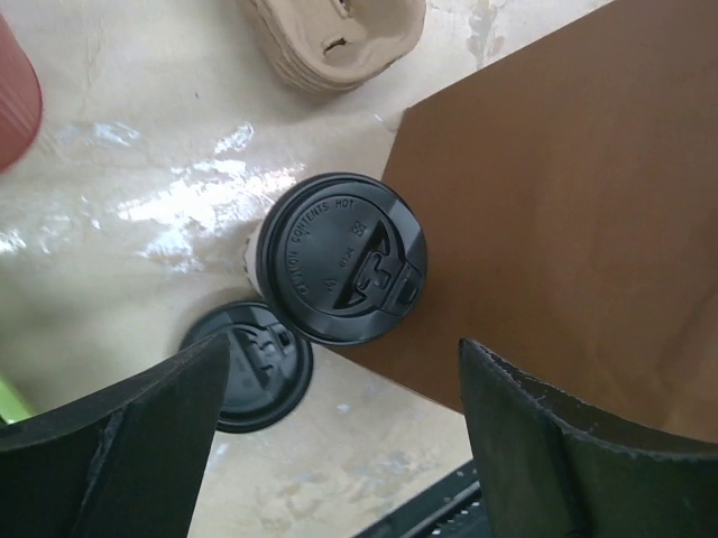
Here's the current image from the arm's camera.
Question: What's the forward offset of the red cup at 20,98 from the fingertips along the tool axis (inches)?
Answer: about 5.1 in

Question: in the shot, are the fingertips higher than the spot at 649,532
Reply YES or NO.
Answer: YES

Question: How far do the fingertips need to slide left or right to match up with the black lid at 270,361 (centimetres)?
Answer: left 5.9 cm

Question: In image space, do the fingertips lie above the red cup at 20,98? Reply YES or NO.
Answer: NO

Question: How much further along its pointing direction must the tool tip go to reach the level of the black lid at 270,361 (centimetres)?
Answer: about 8.0 cm

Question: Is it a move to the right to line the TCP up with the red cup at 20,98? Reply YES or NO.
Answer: NO

